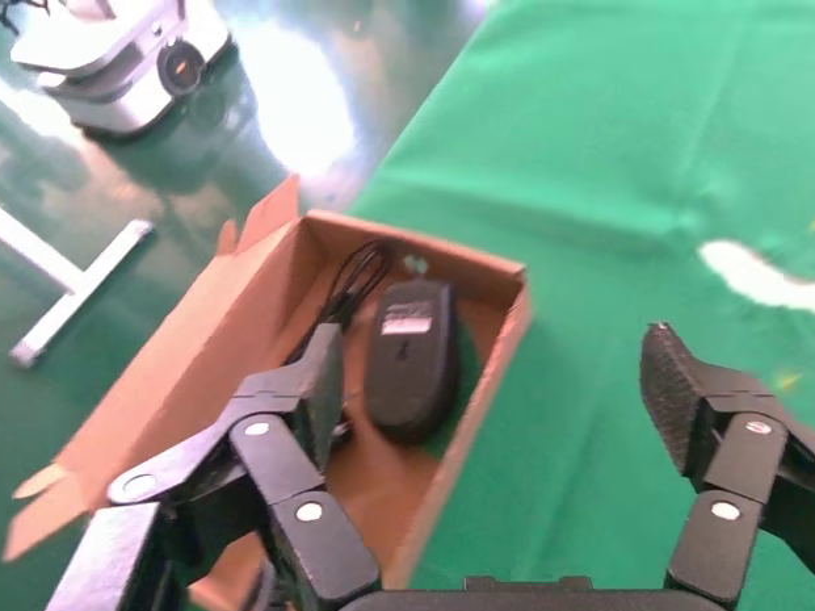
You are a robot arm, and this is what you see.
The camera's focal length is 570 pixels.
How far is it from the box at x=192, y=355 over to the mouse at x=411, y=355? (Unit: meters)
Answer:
0.152m.
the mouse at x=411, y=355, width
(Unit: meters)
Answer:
0.056m.
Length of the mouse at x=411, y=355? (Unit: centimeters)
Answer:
10.3cm.
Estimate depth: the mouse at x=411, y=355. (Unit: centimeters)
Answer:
34.0cm.
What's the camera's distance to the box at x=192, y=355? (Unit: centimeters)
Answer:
37.5cm.
